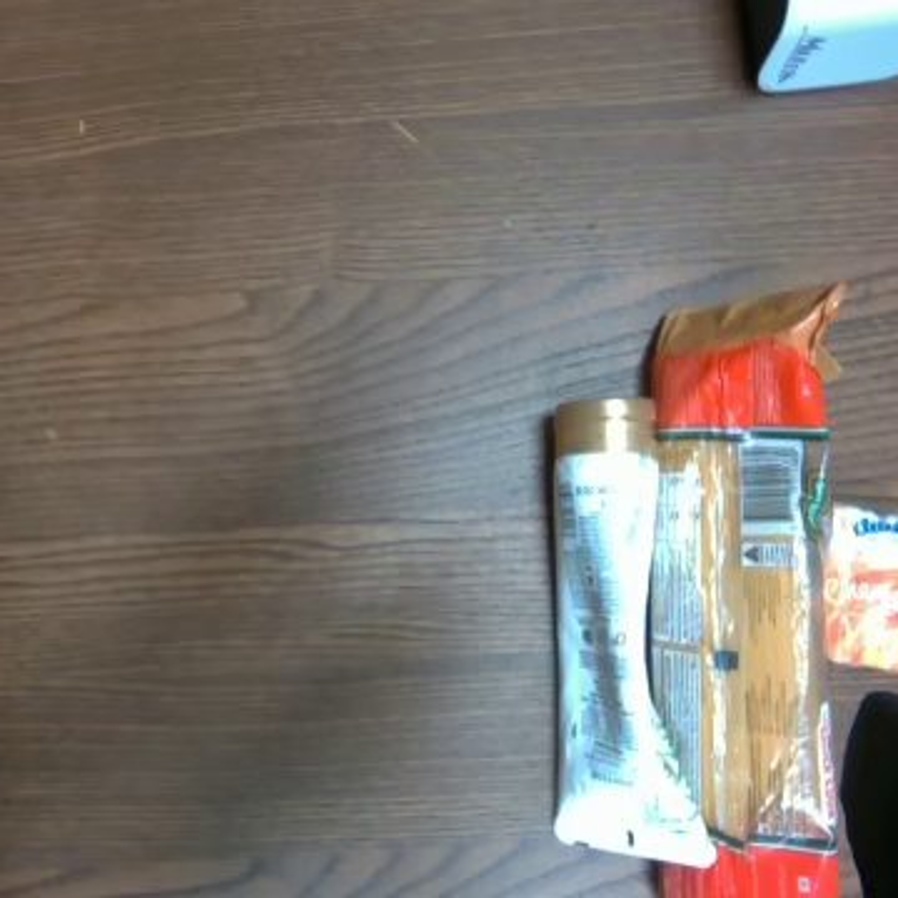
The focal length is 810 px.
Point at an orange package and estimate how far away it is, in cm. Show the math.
Pixel: (879, 540)
Edge pixels: (863, 663), (880, 514)
Apparent span = √((880 - 863)² + (663 - 514)²) = 150 px
Physical span ≈ 7.1 cm
Depth = focal length × physical span / apparent span = 810 × 7.1 / 150 = 38.3 cm
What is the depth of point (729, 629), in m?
0.360
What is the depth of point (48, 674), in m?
0.409
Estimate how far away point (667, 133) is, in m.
0.430
